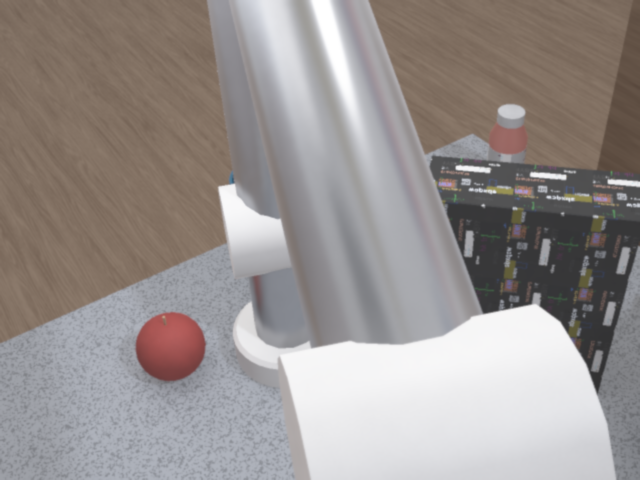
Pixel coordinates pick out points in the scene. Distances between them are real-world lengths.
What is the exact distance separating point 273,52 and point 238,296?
0.57m

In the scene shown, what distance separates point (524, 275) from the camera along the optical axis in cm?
69.3

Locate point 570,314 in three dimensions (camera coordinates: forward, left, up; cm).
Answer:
(71.1, -21.3, -6.3)

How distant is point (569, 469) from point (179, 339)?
0.57 metres

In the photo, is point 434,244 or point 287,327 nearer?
point 434,244

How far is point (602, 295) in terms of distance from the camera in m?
0.69

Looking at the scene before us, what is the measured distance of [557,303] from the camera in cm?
70.6

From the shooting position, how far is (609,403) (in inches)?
30.10

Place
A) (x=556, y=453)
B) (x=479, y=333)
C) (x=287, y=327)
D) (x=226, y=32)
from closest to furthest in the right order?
1. (x=556, y=453)
2. (x=479, y=333)
3. (x=226, y=32)
4. (x=287, y=327)

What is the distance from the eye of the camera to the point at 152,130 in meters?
2.80

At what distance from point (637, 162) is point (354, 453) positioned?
45.15 inches

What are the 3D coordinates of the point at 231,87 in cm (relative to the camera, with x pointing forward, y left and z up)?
(62.6, 6.6, 11.4)

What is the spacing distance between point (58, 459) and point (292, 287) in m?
0.26

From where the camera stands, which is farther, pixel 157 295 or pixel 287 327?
pixel 157 295

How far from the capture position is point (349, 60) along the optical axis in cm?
32.8

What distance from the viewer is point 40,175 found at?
263.7 centimetres

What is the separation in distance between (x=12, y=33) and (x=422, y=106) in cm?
172.5

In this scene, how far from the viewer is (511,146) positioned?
3.102 feet

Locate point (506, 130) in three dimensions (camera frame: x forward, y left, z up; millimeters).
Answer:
(941, -210, 123)

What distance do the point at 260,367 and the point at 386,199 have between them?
0.51m

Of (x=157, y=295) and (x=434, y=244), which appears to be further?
(x=157, y=295)

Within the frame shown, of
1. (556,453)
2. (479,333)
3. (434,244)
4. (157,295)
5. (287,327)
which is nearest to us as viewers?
(556,453)

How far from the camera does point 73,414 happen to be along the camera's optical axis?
783 mm
